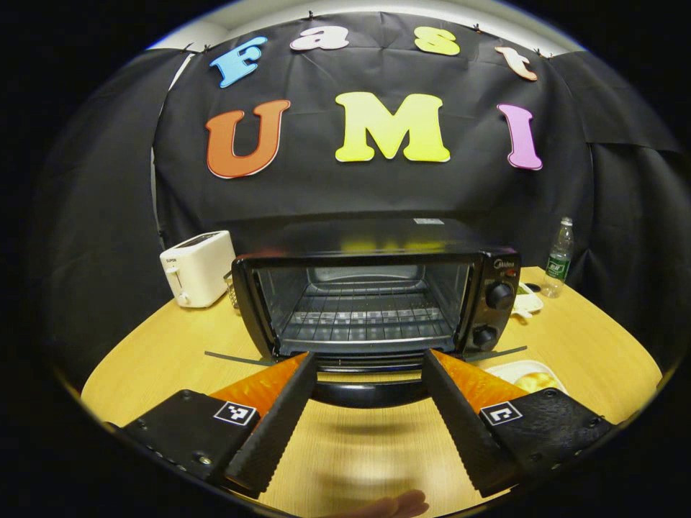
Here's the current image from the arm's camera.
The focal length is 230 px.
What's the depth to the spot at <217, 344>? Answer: Approximately 33.5 cm.
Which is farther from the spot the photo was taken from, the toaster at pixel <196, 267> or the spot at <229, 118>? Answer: It would be the spot at <229, 118>.
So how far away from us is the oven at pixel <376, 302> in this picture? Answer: Estimated at 37.4 cm.
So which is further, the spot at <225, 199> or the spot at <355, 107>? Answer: The spot at <225, 199> is further.
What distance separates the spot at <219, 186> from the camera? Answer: Somewhere near 60.7 cm.
